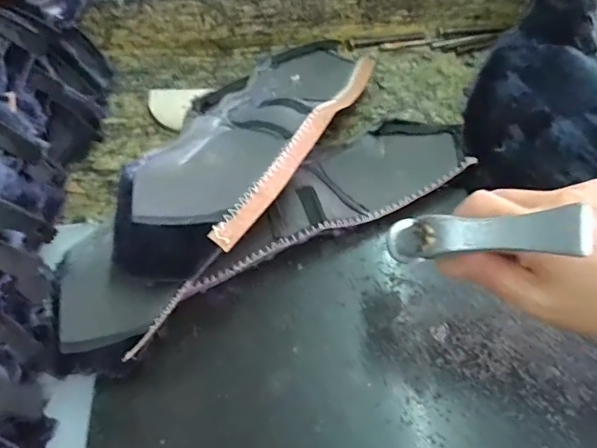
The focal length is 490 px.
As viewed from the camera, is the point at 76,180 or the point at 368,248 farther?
the point at 76,180

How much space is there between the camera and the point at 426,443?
0.33 metres

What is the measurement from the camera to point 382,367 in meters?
0.36

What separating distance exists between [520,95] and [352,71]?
0.16 meters

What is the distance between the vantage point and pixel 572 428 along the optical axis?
1.094ft

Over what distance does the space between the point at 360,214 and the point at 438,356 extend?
12.0cm

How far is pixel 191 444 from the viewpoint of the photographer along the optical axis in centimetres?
33.6

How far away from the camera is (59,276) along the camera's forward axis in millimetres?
354

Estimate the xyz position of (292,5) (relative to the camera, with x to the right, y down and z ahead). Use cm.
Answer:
(-0.6, -22.4, 50.8)

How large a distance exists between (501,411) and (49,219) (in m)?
0.38

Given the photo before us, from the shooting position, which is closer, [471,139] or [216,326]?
[216,326]

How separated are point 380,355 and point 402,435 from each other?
0.179ft

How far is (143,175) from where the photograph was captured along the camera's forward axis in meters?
0.35

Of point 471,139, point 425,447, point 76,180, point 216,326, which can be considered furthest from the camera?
point 76,180

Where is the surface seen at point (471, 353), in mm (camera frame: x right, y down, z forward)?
(126, 94, 361)

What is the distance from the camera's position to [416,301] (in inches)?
14.98

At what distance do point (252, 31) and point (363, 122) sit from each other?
0.16 meters

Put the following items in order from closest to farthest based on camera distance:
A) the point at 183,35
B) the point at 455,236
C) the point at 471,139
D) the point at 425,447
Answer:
the point at 455,236 < the point at 425,447 < the point at 471,139 < the point at 183,35

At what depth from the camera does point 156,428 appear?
343mm

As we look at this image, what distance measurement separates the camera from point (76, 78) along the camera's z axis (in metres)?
0.47

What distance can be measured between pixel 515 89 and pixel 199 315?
312 millimetres

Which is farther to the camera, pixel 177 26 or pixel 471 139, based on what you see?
pixel 177 26

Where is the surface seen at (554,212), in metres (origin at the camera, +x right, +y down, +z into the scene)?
(0.110, -0.005, 0.212)
